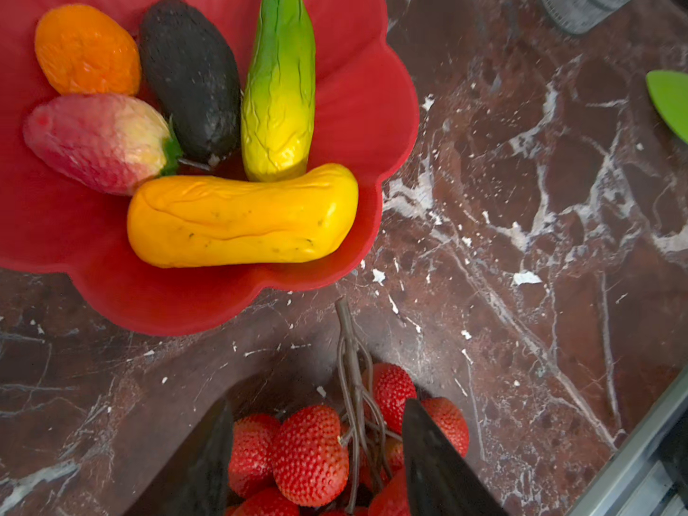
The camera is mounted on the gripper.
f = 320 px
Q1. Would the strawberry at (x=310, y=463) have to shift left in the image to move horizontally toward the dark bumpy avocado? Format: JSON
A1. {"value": "yes"}

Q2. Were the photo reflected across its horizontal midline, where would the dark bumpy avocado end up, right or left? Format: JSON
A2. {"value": "left"}

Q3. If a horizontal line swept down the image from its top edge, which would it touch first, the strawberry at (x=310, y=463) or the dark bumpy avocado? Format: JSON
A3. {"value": "the dark bumpy avocado"}

